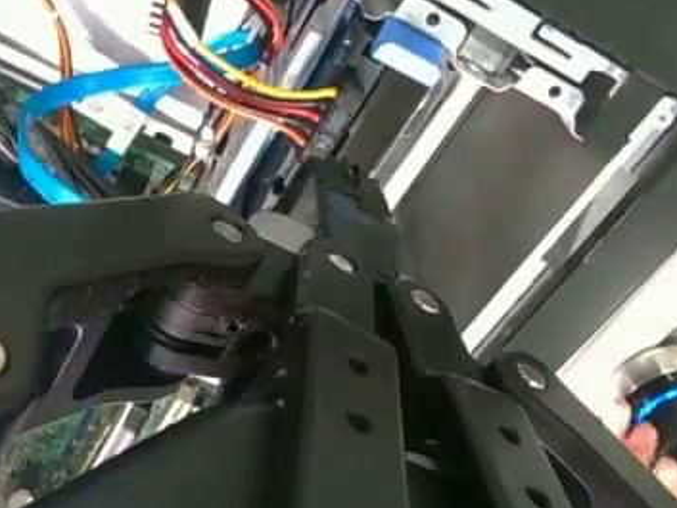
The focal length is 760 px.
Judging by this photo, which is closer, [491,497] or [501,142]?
[491,497]

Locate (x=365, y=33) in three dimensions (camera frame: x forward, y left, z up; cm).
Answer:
(18.8, -0.6, 5.4)

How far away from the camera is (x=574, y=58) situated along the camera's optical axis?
17.5 centimetres

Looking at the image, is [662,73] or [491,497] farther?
[662,73]

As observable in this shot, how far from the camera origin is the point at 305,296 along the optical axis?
10.7 centimetres

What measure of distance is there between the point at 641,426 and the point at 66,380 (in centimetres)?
40.1

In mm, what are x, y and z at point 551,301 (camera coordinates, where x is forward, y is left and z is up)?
(206, -56, -13)

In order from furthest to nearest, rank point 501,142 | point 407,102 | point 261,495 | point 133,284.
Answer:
point 501,142
point 407,102
point 133,284
point 261,495

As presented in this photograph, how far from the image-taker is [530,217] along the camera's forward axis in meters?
0.254

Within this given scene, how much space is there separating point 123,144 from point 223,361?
213 millimetres

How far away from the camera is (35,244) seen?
0.086 m

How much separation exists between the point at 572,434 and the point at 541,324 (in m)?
0.101

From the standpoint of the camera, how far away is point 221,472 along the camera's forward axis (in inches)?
2.96

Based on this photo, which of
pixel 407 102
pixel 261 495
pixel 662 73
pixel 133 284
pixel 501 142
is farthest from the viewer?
pixel 501 142

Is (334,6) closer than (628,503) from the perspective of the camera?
No

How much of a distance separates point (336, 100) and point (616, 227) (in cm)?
7.6

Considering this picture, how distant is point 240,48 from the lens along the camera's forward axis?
24.3 cm

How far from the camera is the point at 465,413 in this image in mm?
97

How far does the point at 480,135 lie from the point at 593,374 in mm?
198

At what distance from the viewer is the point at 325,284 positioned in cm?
11.4

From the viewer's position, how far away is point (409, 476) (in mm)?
91

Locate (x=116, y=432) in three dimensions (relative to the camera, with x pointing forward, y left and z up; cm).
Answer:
(35.0, 10.4, -8.4)
